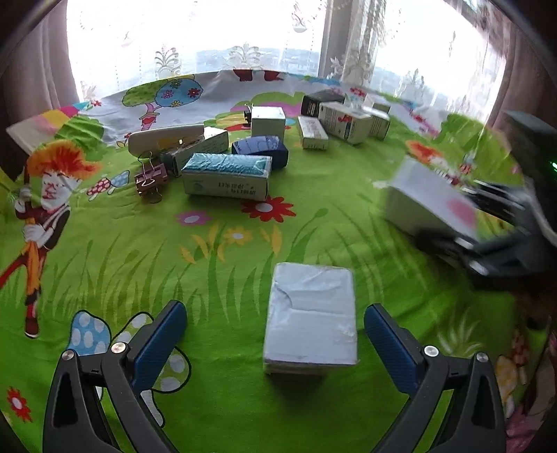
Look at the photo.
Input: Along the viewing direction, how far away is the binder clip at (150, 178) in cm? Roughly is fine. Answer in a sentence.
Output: Seen from the camera, the binder clip at (150, 178) lies at a depth of 16 centimeters.
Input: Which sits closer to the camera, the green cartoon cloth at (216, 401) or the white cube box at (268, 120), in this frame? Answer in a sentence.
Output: Depth-wise, of the green cartoon cloth at (216, 401) and the white cube box at (268, 120), the nearer is the green cartoon cloth.
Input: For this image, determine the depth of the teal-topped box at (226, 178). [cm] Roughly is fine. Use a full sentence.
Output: The distance from the camera to the teal-topped box at (226, 178) comes out to 16 centimeters.
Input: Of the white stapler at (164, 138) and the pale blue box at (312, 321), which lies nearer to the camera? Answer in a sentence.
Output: In the depth comparison of the white stapler at (164, 138) and the pale blue box at (312, 321), the closer one is the pale blue box.
